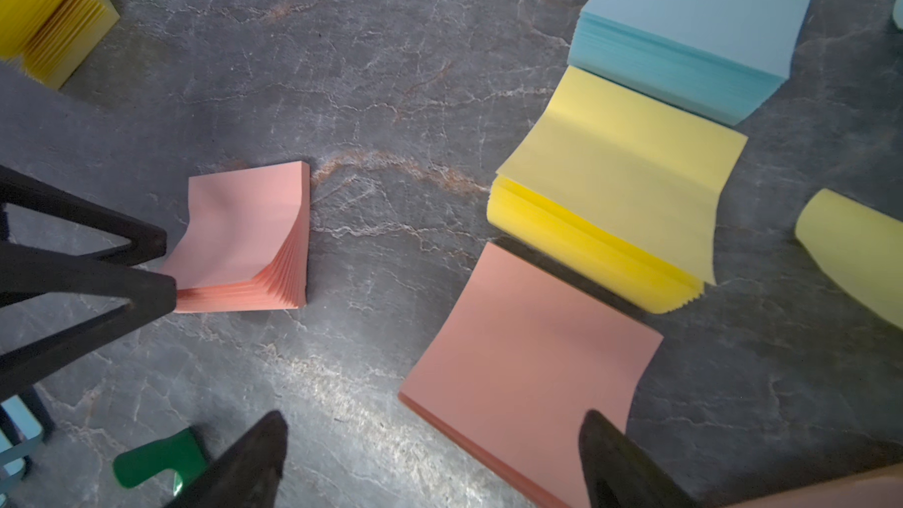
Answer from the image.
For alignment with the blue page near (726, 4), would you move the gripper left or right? Right, I think.
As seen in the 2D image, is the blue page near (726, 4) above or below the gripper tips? The blue page near (726, 4) appears above the gripper tips in the 2D image.
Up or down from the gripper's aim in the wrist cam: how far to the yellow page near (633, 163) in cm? 5.3 cm up.
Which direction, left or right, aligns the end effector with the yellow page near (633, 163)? The yellow page near (633, 163)? right.
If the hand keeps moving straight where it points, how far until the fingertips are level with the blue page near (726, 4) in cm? Roughly 10.1 cm ahead of the tips.
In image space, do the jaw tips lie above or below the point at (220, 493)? In the camera image, the jaw tips are above the point at (220, 493).
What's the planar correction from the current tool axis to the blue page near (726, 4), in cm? It's 12.1 cm right and 10.9 cm up in the gripper's frame.
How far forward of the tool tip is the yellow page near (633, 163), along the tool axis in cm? Close to 7.9 cm.
